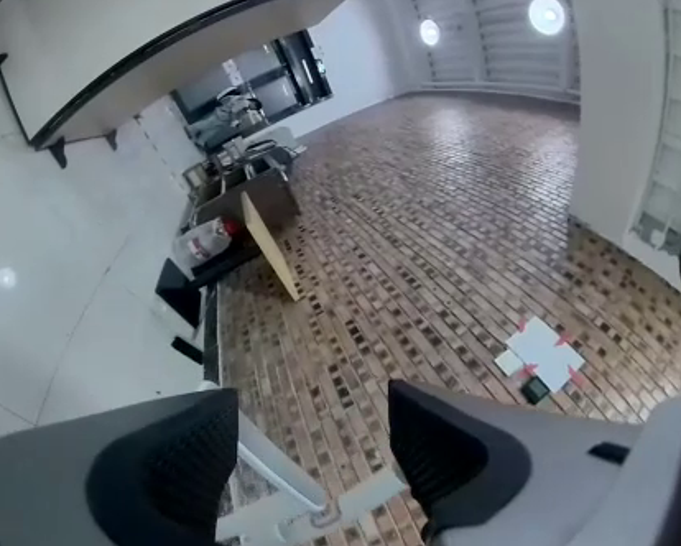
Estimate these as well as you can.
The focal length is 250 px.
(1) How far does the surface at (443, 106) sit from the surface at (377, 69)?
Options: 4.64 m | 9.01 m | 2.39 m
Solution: 2.39 m
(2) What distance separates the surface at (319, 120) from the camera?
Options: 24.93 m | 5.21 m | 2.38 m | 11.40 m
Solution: 5.21 m
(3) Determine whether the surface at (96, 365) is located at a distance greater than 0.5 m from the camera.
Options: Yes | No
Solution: Yes
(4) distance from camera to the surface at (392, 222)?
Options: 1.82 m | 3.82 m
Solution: 1.82 m
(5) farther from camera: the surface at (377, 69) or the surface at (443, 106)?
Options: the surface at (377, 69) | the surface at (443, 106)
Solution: the surface at (377, 69)
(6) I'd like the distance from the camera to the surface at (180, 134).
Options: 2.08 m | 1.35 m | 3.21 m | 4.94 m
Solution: 3.21 m
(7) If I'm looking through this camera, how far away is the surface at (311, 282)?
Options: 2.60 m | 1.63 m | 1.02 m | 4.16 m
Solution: 1.63 m
